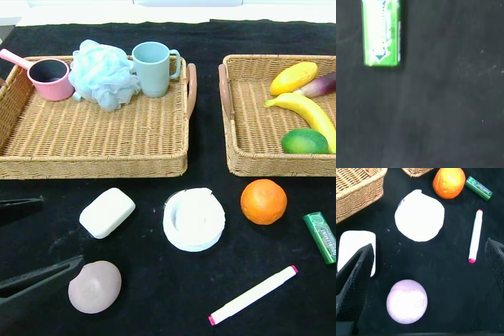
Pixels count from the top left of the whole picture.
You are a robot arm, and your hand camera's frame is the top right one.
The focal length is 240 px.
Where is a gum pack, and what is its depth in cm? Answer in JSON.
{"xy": [381, 22], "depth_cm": 18.7}
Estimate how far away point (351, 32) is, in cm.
20.8
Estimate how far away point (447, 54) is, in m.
0.21
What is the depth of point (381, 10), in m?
0.18
